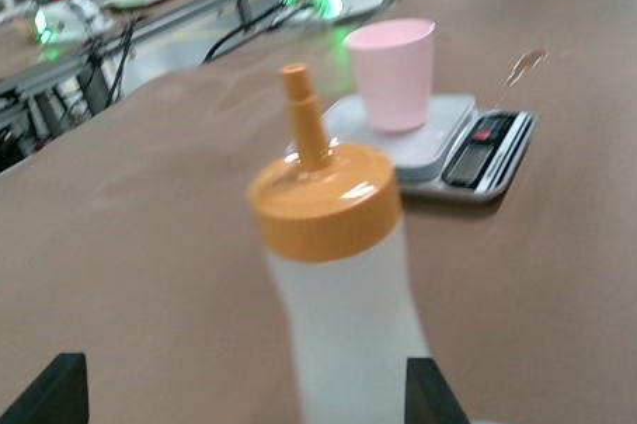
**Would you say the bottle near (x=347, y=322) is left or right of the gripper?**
right

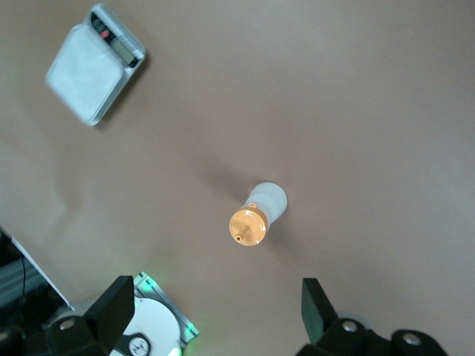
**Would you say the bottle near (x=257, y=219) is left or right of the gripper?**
right

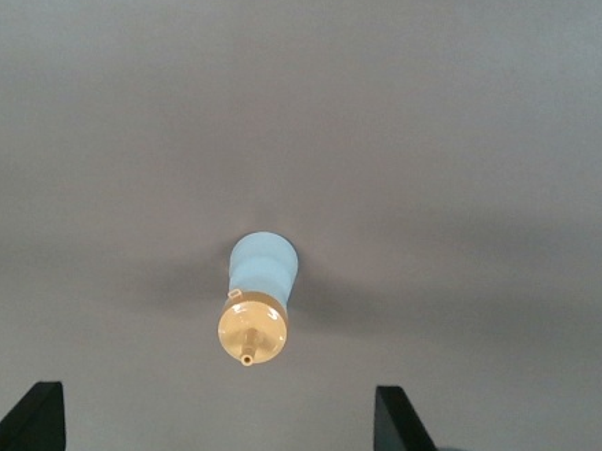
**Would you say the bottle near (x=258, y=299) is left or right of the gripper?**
right

